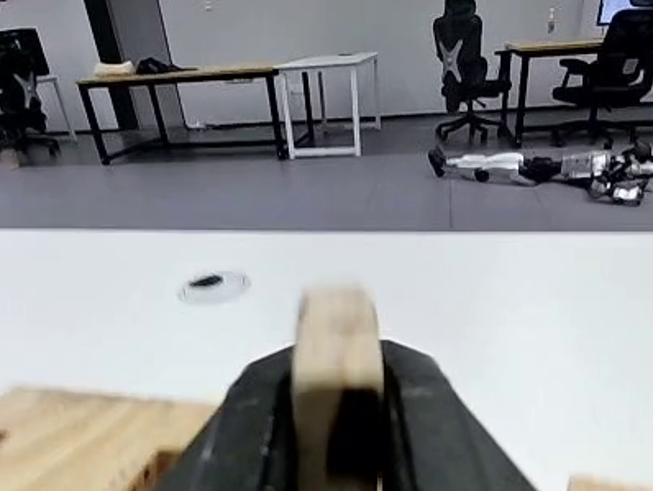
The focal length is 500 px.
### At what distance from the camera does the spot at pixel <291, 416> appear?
It's about 7.1 cm away.

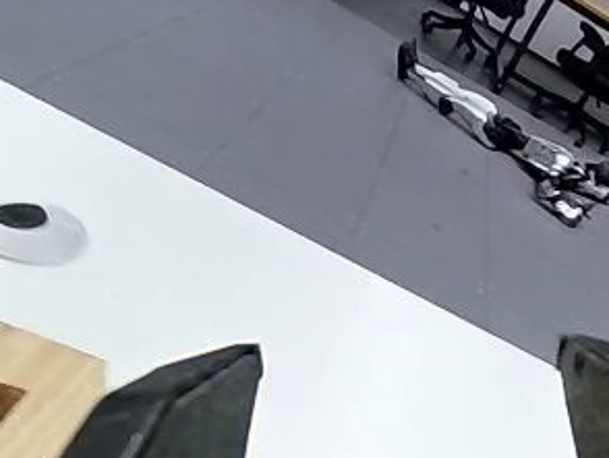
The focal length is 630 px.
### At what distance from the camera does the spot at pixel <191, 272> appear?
It's about 40.2 cm away.

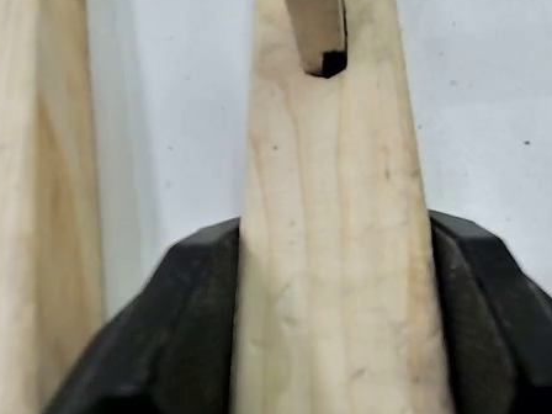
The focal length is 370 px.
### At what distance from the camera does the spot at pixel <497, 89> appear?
It's about 11.8 cm away.

